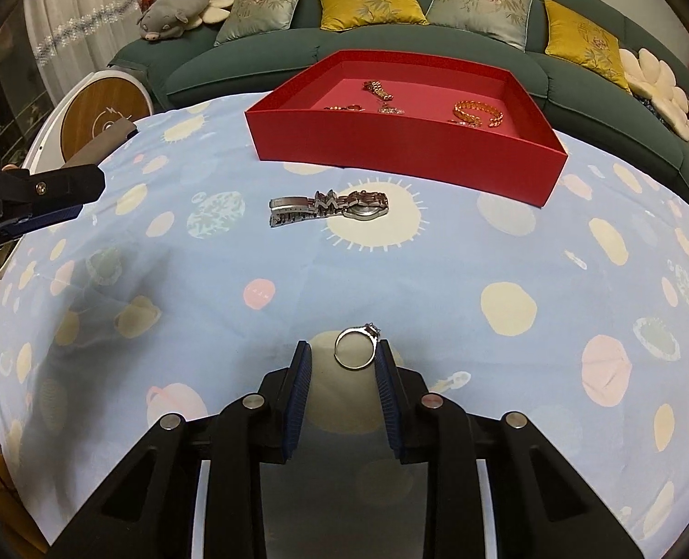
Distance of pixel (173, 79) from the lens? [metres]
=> 0.780 metres.
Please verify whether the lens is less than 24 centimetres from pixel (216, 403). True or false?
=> True.
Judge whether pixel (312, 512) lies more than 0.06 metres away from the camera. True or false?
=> True.
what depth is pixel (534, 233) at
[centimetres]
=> 15.8 centimetres.
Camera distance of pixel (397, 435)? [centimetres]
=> 7.5 centimetres.
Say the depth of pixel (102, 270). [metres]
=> 0.176 metres.
